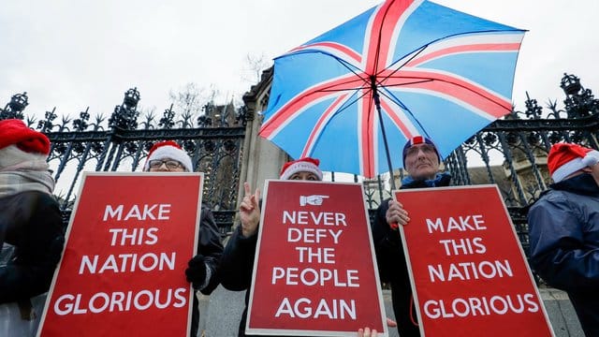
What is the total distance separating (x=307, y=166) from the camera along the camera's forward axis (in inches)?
109

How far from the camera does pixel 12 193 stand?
1724mm

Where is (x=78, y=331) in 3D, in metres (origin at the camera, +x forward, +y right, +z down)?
(1.61, -1.16, 0.85)

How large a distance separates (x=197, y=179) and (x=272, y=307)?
3.39 feet

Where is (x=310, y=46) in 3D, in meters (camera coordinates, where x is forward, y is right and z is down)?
(2.53, 0.09, -1.01)

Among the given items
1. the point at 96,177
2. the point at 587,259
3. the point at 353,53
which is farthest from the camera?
the point at 353,53

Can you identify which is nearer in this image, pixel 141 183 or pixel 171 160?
pixel 141 183

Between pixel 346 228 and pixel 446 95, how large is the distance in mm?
1653

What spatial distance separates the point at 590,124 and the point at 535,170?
1.32 m

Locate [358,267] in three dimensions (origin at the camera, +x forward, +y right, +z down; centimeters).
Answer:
(195, 38, 62)

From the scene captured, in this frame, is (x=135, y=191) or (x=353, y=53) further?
(x=353, y=53)

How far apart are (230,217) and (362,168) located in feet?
7.38

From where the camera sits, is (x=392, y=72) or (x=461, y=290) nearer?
(x=461, y=290)

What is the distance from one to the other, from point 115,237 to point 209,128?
11.4ft

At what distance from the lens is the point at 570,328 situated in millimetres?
3314

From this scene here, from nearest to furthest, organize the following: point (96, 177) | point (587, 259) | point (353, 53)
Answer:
point (587, 259)
point (96, 177)
point (353, 53)

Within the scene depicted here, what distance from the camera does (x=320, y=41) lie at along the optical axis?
251 cm

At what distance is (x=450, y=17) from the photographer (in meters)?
2.50

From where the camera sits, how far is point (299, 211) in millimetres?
2205

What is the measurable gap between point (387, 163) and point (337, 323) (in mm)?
1818

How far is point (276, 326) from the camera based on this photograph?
65.2 inches

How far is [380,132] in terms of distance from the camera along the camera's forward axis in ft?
10.2

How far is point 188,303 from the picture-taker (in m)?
1.74
